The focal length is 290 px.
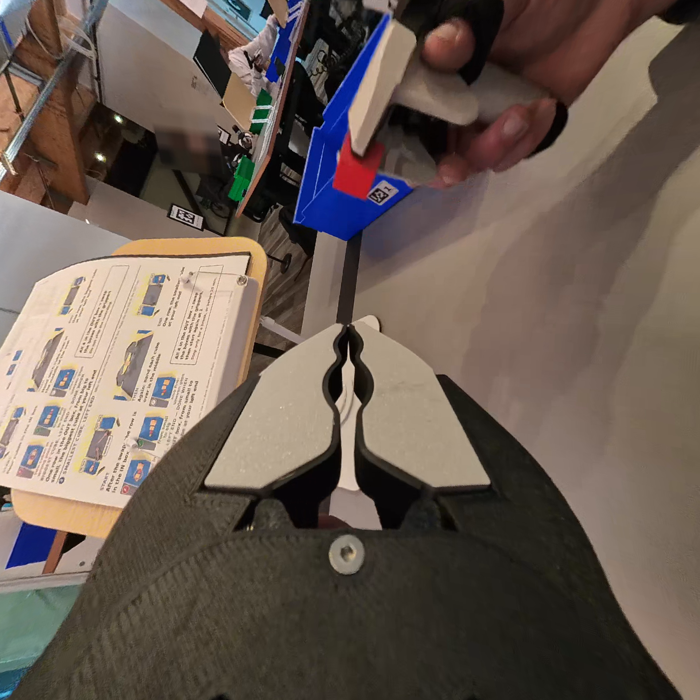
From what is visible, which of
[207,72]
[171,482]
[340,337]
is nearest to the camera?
[171,482]

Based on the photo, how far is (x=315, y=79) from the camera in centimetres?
405.0

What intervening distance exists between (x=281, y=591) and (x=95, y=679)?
0.024 meters

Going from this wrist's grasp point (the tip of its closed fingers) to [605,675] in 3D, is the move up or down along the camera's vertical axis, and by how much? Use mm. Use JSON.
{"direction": "down", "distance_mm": 52}

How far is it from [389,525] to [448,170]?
308 mm

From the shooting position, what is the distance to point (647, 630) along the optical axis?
0.480ft

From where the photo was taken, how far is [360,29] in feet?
9.969

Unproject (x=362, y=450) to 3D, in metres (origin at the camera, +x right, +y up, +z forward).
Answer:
(0.003, -0.024, 0.071)

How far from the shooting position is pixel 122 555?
0.052 m

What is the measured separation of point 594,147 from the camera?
0.745 ft

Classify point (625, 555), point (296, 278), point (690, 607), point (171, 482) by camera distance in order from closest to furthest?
point (171, 482) → point (690, 607) → point (625, 555) → point (296, 278)

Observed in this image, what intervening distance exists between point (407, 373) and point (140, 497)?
0.075m

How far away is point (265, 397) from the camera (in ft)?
0.281

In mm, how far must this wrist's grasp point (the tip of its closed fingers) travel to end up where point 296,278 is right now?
2997

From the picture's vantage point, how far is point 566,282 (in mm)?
218

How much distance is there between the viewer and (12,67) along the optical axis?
3.662 metres

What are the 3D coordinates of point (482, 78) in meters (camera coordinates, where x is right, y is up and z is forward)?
(0.080, 0.164, 0.177)

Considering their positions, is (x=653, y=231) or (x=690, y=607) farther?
(x=653, y=231)

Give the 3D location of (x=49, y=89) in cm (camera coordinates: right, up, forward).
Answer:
(-365.0, 316.7, 356.6)

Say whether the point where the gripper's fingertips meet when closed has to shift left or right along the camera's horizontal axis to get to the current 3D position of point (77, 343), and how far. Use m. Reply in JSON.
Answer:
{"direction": "left", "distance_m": 0.329}

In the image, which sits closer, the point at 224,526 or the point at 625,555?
the point at 224,526

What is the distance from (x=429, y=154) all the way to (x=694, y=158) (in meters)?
0.157

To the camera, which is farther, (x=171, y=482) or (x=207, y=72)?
(x=207, y=72)

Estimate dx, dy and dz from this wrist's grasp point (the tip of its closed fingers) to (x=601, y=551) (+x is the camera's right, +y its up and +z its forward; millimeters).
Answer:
(143, -125, 24)

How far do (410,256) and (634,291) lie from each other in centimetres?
23.5

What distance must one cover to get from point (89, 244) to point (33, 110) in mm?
1516

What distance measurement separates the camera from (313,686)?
37 mm
